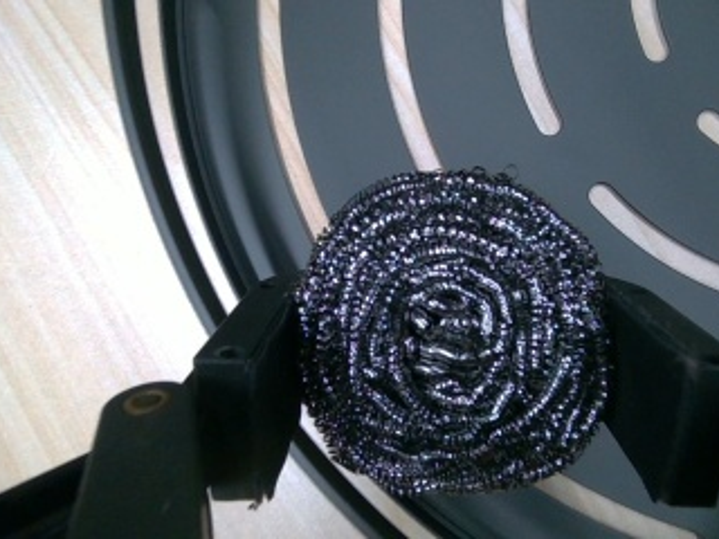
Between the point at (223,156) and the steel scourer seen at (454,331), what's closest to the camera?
The steel scourer seen at (454,331).
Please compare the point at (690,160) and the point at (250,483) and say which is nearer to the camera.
The point at (250,483).
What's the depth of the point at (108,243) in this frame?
~17.1 cm.
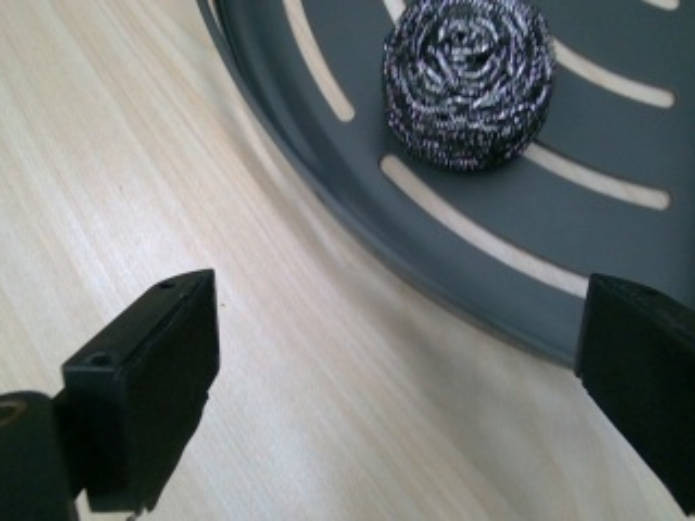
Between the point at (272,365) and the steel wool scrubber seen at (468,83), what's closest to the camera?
The steel wool scrubber seen at (468,83).
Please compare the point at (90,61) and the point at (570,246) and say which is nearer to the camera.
The point at (570,246).
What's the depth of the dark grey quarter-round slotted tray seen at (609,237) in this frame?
~17.5 cm.
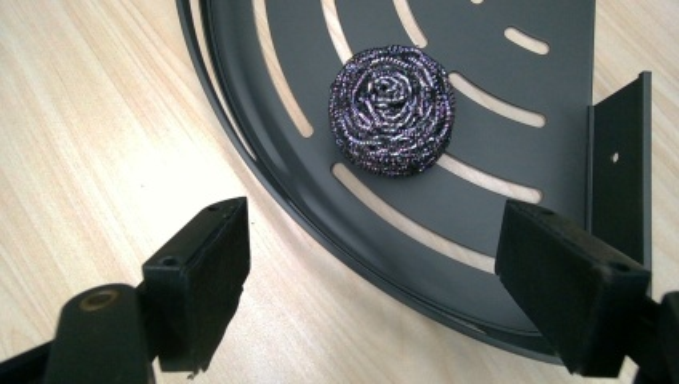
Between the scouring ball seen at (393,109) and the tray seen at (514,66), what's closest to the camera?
The scouring ball.
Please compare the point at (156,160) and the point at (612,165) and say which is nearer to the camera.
The point at (612,165).
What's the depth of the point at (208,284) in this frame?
~7.3 cm.
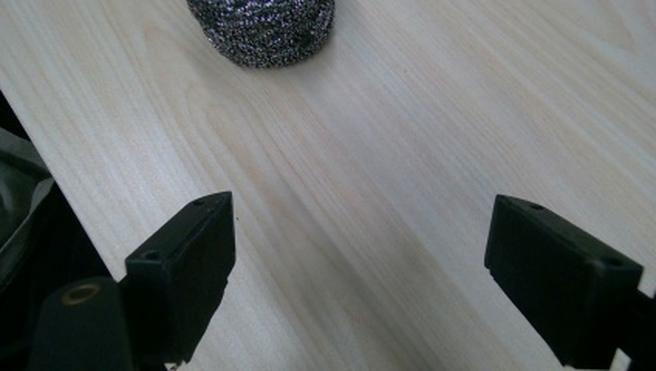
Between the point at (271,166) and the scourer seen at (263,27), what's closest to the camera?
The scourer seen at (263,27).
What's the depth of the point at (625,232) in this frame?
~13.4 cm.
